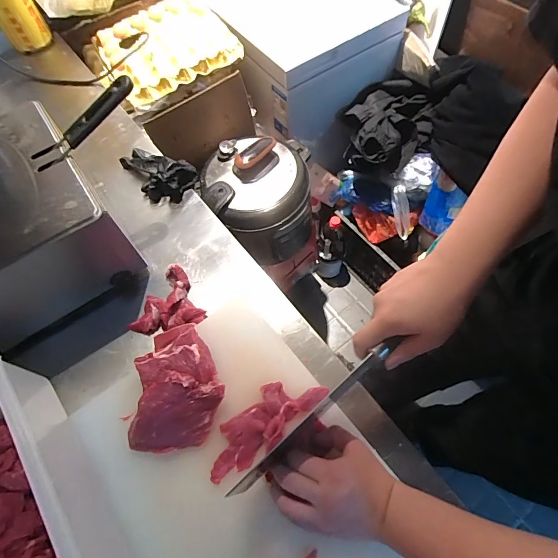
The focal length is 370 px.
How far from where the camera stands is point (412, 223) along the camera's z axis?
1132 millimetres

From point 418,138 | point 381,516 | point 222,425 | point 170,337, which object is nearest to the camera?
point 381,516

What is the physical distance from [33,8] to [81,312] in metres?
0.74

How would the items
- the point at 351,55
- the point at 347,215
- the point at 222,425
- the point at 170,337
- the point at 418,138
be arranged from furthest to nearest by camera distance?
1. the point at 347,215
2. the point at 418,138
3. the point at 351,55
4. the point at 170,337
5. the point at 222,425

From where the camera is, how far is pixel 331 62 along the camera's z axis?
35.23 inches

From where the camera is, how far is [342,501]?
0.38 metres

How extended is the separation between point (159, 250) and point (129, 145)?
27.0 cm

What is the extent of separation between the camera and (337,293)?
139.2cm

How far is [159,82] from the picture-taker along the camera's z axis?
0.83 metres

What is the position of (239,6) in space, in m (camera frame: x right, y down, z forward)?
(-0.132, -0.904, 1.236)

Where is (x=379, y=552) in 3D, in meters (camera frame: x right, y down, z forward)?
(0.110, 0.299, 0.408)

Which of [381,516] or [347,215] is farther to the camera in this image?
[347,215]

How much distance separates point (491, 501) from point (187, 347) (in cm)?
102.3

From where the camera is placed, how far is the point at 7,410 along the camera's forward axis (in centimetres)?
38.4

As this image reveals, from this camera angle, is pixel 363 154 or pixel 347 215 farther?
pixel 347 215

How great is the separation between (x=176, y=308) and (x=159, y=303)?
0.089ft

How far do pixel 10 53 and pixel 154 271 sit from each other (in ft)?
2.38

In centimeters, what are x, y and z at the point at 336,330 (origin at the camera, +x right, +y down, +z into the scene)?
(20.4, 18.3, 132.4)

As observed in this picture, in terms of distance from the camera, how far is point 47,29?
86.3 centimetres

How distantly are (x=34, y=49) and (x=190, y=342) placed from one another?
2.786 ft

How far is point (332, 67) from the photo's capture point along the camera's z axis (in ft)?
2.98

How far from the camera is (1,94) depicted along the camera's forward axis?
2.820 ft

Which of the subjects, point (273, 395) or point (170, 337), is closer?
point (273, 395)
